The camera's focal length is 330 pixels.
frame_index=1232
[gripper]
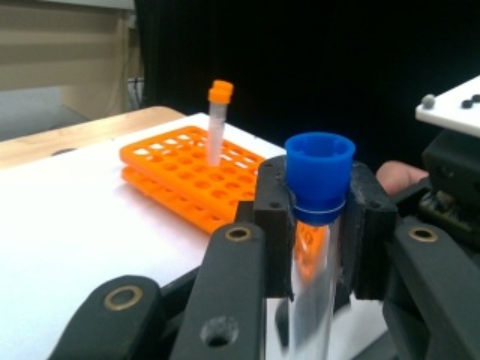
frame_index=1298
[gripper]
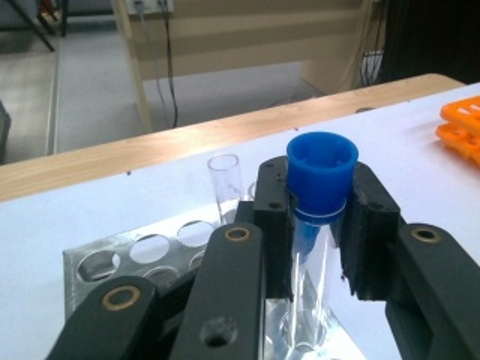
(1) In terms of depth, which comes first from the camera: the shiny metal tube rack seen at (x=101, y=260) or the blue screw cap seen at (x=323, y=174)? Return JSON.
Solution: {"estimate": "blue screw cap"}
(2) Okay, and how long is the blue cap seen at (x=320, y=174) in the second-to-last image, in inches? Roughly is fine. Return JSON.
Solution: {"estimate_in": 1}
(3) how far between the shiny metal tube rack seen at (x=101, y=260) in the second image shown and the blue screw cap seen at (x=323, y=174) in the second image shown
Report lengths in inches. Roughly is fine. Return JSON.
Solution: {"estimate_in": 5}
